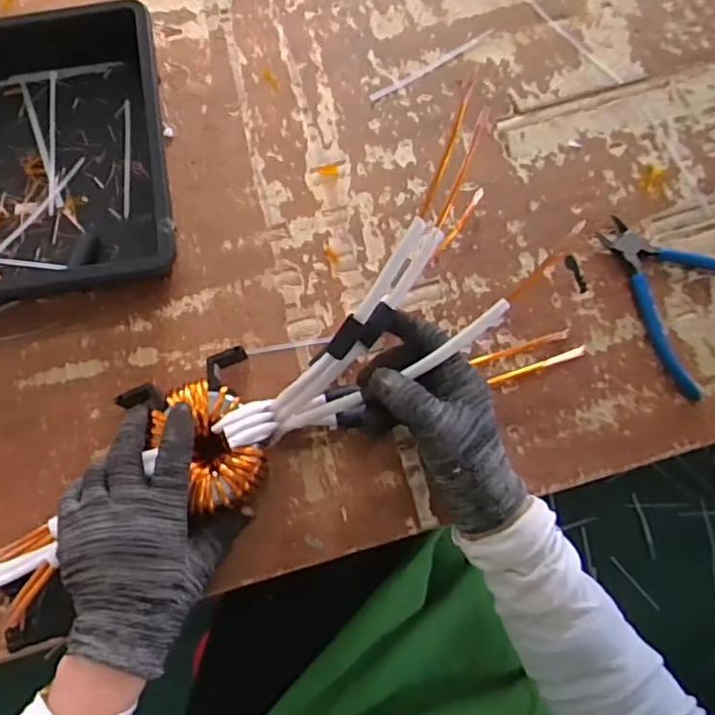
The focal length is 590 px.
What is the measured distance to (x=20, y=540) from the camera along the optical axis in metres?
0.441

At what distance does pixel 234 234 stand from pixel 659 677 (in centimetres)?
43.5

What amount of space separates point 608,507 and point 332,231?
105.5 cm

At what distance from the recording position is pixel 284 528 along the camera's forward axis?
457 millimetres

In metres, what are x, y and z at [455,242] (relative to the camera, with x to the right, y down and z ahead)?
(0.082, -0.099, 0.499)

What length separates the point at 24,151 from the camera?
492mm

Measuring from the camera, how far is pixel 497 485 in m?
0.395

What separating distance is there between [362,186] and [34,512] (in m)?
0.367

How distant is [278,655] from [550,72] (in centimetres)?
56.5

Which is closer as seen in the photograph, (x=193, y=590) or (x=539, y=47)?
(x=193, y=590)

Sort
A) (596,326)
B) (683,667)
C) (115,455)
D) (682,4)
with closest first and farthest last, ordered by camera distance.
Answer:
1. (115,455)
2. (596,326)
3. (682,4)
4. (683,667)

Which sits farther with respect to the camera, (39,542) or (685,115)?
(685,115)

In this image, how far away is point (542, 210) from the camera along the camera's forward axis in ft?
1.655

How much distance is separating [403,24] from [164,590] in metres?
0.513

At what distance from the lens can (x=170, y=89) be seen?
51.3 centimetres

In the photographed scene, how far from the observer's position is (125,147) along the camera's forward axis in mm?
499

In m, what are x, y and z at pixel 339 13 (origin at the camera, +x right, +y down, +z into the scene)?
(-0.017, -0.333, 0.535)

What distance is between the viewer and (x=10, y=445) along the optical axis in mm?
457

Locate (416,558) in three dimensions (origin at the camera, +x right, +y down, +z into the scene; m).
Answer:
(0.049, 0.172, 0.551)

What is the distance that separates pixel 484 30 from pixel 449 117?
98 mm

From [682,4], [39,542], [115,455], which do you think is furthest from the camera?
[682,4]

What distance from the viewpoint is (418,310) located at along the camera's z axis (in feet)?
1.605

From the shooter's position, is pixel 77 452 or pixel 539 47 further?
pixel 539 47
